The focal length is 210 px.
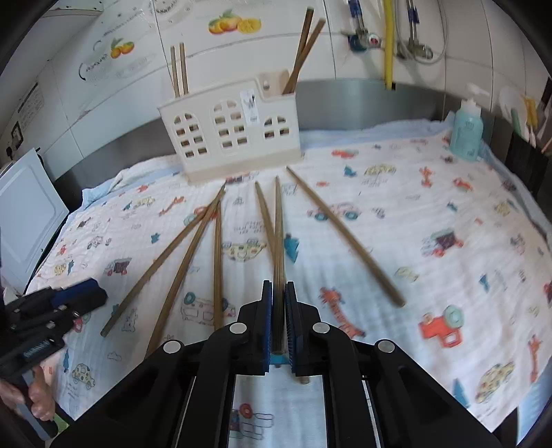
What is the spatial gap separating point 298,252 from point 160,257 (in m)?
0.150

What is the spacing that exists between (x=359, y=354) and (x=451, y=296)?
130 millimetres

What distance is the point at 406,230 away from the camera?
0.608ft

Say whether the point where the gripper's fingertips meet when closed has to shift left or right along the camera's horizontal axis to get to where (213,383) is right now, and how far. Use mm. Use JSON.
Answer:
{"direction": "left", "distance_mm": 20}

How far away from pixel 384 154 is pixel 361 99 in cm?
16.0

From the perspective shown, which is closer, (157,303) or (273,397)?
(273,397)

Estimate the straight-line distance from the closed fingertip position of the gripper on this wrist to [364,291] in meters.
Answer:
0.072

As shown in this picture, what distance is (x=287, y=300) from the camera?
0.102 metres

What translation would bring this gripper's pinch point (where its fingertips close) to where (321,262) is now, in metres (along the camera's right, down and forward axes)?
(0.038, -0.012, 0.050)

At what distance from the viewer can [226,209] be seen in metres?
0.254

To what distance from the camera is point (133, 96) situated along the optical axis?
1.014 feet

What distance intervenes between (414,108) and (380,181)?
12.48 inches

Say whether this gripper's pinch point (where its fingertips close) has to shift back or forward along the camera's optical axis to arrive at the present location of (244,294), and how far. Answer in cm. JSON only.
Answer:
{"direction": "forward", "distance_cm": 3.9}

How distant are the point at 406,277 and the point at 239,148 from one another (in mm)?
264

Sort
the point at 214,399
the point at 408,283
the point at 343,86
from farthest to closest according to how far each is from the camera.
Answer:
the point at 343,86 → the point at 408,283 → the point at 214,399

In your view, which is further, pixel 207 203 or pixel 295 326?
pixel 207 203

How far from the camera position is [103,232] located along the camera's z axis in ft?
0.914

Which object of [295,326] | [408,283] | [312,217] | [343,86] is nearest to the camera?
[295,326]

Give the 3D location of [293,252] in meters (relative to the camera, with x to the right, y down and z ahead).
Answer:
(0.016, 0.016, 0.191)

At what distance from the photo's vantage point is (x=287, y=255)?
189 mm

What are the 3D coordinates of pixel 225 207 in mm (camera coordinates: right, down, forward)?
(-61, -33, 256)

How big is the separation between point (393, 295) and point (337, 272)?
0.167 feet

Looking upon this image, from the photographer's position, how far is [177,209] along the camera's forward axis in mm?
277

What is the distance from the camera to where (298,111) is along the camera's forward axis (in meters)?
0.367

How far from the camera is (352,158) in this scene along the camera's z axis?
0.300 metres

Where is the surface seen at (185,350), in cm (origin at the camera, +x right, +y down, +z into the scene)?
(-3.3, 4.3, 6.5)

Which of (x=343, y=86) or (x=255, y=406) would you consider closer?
(x=255, y=406)
